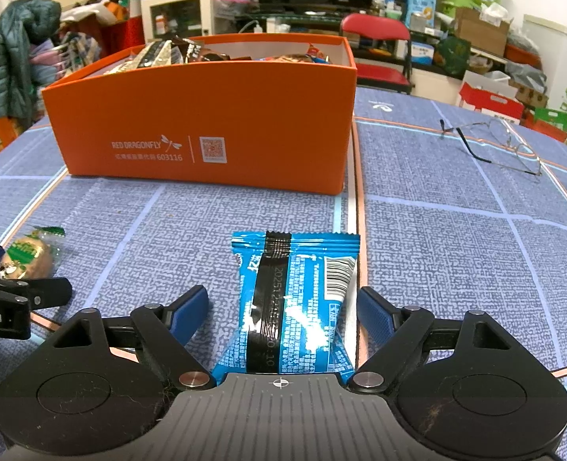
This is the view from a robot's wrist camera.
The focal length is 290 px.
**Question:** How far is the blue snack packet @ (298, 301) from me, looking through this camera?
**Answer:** roughly 13.3 cm

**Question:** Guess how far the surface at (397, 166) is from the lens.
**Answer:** roughly 26.5 cm

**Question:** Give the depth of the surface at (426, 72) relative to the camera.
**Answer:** roughly 114.6 cm

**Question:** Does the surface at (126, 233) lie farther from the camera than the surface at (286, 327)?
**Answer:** yes

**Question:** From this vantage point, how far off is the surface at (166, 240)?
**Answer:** roughly 19.5 cm

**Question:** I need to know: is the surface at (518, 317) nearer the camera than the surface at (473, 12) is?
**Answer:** yes

